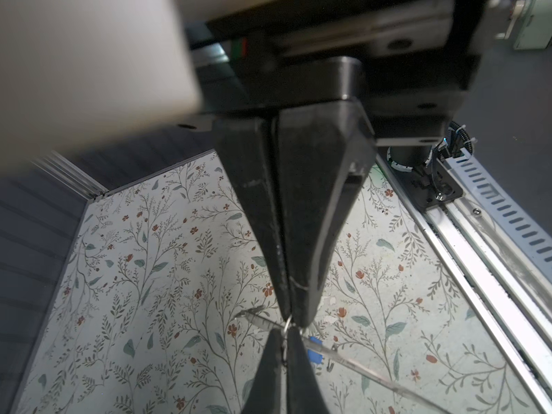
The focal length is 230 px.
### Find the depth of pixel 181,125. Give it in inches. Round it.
Looks like 4 inches.

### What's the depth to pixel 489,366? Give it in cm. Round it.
25 centimeters or so.

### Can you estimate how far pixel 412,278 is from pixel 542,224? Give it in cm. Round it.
18 centimeters or so.

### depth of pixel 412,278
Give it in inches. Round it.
Roughly 12 inches from the viewpoint.

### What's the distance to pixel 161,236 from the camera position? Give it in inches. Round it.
I'd estimate 20 inches.

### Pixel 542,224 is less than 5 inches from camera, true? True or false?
false

